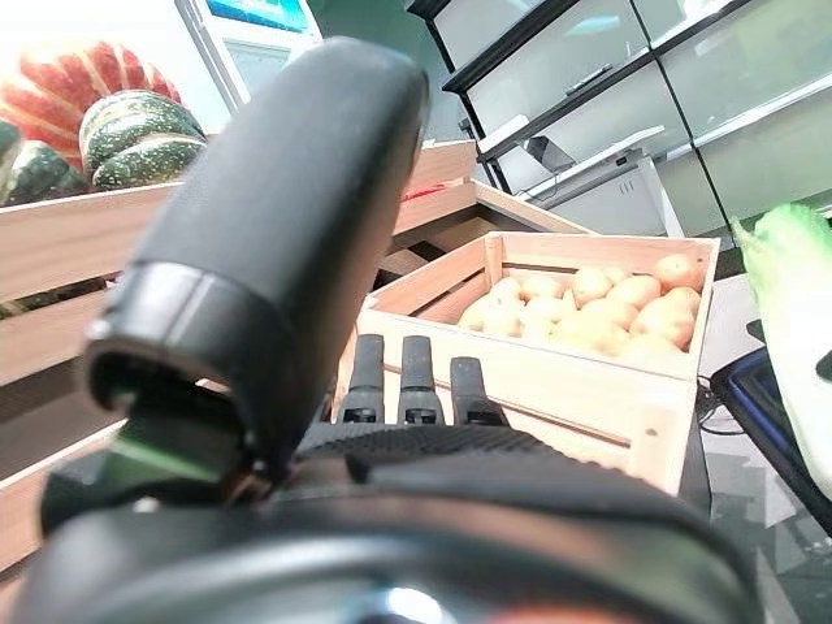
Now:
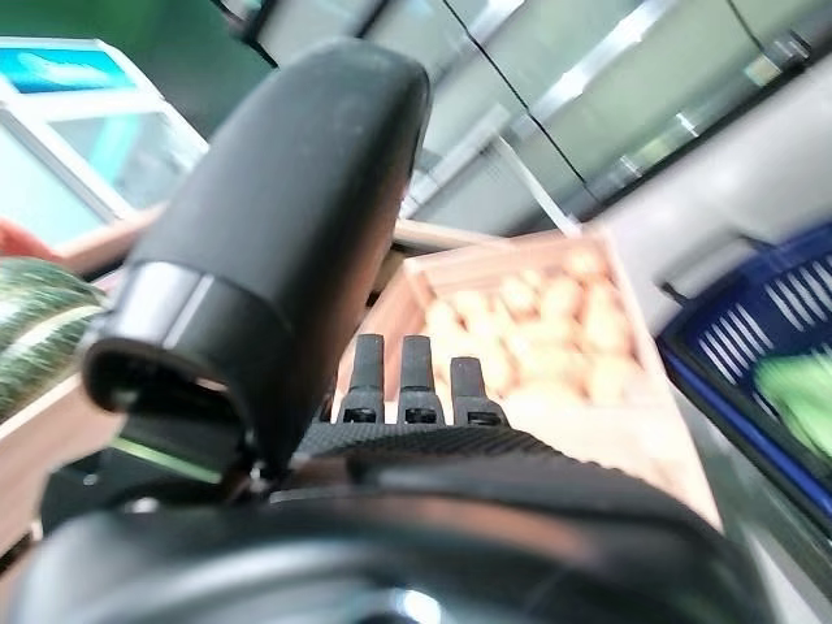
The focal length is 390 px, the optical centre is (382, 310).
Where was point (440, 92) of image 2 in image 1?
[595, 95]
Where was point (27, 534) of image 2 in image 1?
hidden
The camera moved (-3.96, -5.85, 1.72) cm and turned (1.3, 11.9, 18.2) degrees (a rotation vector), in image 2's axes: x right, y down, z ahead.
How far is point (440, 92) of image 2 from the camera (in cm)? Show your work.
Match in image 1: (595, 95)
Lens distortion: small
Without the rotation = (595, 95) rotated by (-1.3, -11.9, -18.2) degrees = (431, 81)
Parallax in y = 81 - 92 = -11 px
Pixels from centre = 81 - 310 = -229 px
Depth = (focal length * move down - pixels from centre * move ahead) / parallax = (390 * (-5.85) - (-229) * 1.72) / (-11) = (-2281.5 - (-393.88)) / (-11) = -1887.62 / (-11) = 171.6 cm
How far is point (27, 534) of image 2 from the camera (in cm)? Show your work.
Match in image 1: hidden, so can't triangulate
Estimated depth: about 18.0 cm
